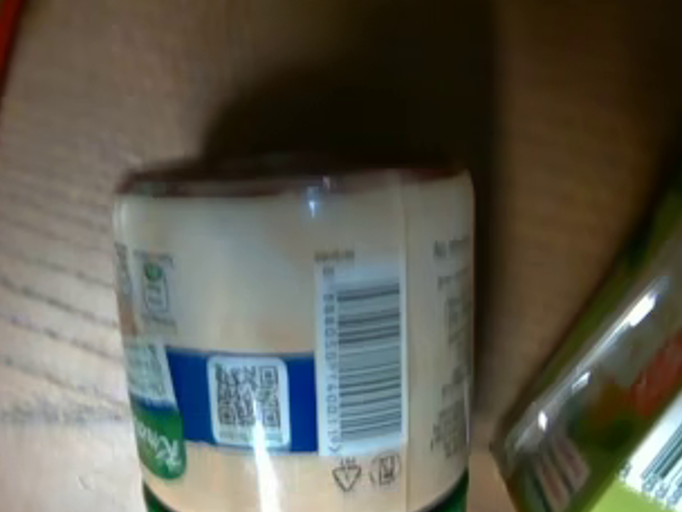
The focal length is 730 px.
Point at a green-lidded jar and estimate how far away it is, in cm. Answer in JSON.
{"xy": [297, 266], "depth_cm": 10.6}
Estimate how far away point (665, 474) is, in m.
0.121
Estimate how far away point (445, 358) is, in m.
0.114
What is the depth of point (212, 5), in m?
0.158
